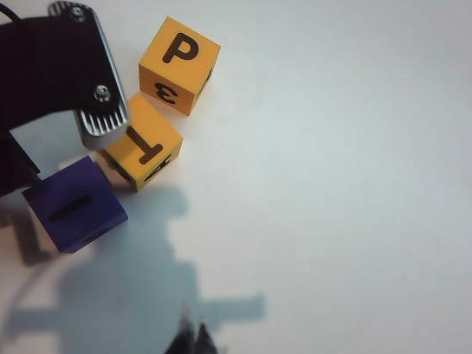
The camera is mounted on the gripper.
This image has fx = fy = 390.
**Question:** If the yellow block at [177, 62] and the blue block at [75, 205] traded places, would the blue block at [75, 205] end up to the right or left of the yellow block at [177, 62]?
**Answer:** right

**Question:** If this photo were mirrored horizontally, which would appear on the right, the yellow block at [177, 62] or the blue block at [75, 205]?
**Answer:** the blue block

